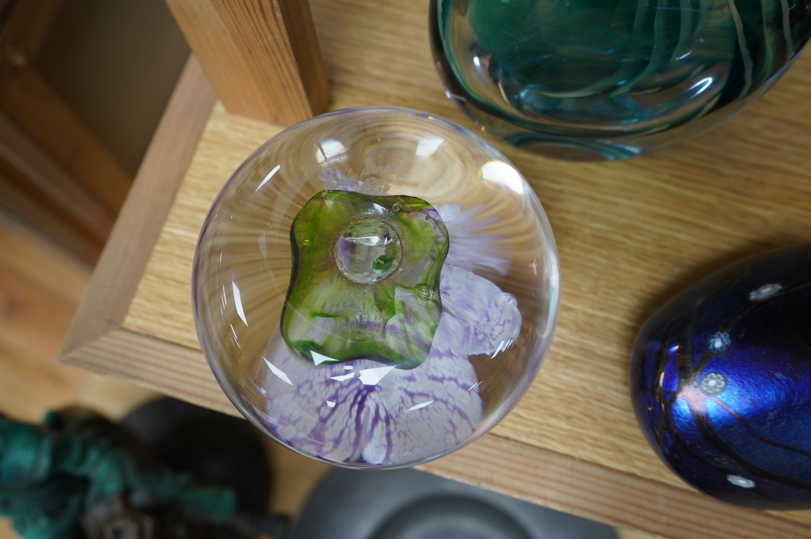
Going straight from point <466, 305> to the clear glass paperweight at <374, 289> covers 22 mm.
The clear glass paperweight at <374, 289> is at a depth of 163 mm.
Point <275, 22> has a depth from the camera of 188 mm.
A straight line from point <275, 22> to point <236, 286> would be 71 mm long.
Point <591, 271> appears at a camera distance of 222 mm.
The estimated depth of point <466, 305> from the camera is 166 mm.
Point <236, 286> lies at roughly 170 mm from the camera.
